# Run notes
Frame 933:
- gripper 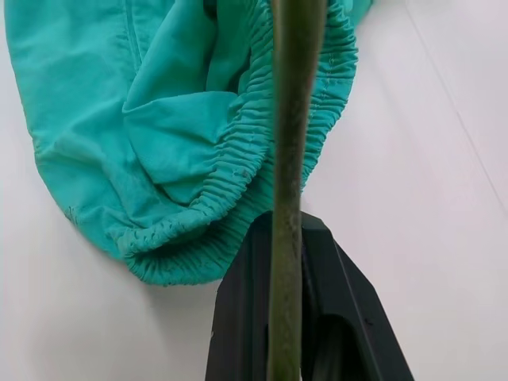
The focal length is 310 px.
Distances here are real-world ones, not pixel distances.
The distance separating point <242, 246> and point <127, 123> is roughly 7.3 centimeters.
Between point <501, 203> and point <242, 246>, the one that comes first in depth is point <242, 246>.
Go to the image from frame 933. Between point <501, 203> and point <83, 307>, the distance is 32.4 centimeters.
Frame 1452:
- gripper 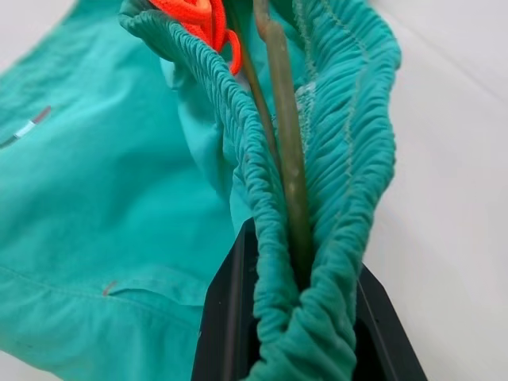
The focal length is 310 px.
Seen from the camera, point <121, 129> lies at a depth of 17.6 centimeters.
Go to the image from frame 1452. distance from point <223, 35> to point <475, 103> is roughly 24.5 centimeters
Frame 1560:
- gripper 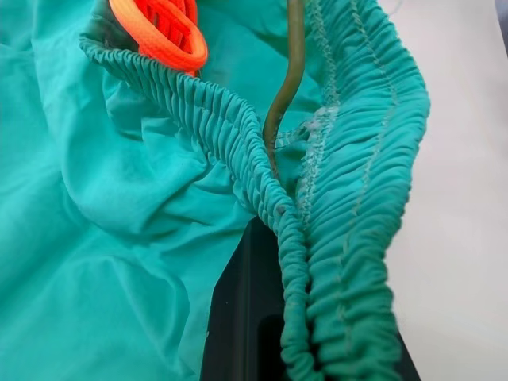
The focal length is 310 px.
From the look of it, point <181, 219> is 10.7 centimeters from the camera.
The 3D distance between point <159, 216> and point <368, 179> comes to 7.0 centimeters.
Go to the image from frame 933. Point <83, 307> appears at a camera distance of 13.2 centimeters.
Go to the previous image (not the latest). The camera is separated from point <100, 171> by 16.7 centimeters.
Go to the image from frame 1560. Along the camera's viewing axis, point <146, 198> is 10.2 centimeters out.
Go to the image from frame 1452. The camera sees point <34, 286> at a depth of 14.8 centimeters.
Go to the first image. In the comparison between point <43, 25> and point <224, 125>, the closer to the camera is point <224, 125>.
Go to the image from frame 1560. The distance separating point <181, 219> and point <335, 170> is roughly 5.8 centimeters.
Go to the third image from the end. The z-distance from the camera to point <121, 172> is 10.9 centimeters.
